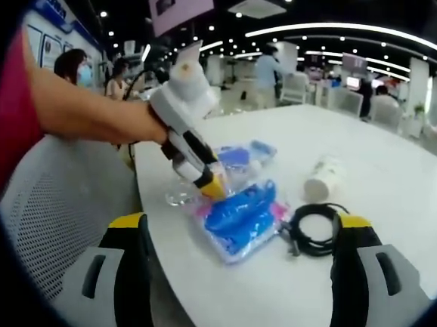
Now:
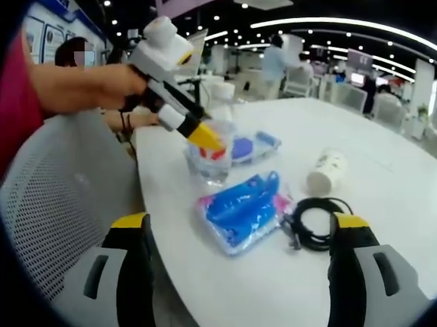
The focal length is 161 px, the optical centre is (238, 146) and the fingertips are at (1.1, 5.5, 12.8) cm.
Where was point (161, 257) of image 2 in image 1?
[161, 265]
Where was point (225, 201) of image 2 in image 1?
[223, 211]
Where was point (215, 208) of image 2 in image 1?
[214, 218]
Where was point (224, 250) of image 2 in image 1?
[223, 258]
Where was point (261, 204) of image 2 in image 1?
[259, 212]
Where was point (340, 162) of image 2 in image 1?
[337, 168]
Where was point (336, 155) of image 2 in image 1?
[333, 161]
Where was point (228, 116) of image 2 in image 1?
[225, 127]
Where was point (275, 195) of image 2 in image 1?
[273, 203]
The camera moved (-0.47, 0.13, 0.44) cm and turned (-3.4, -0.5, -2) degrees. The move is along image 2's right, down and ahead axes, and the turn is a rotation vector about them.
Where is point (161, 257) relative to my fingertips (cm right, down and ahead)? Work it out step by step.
In image 1: (161, 265)
Lens distortion: too large to triangulate
Estimated depth: about 15.0 cm
Right of the camera: about -9.8 cm
Down from the camera: about 14.2 cm
Offset = (right, down, depth) - fingertips = (-9.8, 14.2, 15.0) - (1.1, 5.5, 12.8) = (-10.9, 8.7, 2.2) cm
Between the fingers? no
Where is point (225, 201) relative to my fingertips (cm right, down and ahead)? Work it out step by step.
In image 1: (223, 211)
Lens distortion: small
Corrected for the turn = (223, 211) rotated by (3.4, 0.5, 2) degrees = (223, 200)
Parallax in x = 223 - 225 = -2 px, too small to triangulate
Estimated depth: about 22.9 cm
Right of the camera: about -1.9 cm
Down from the camera: about 8.2 cm
Offset = (right, down, depth) - fingertips = (-1.9, 8.2, 22.9) - (1.1, 5.5, 12.8) = (-3.0, 2.7, 10.1) cm
Between the fingers? no
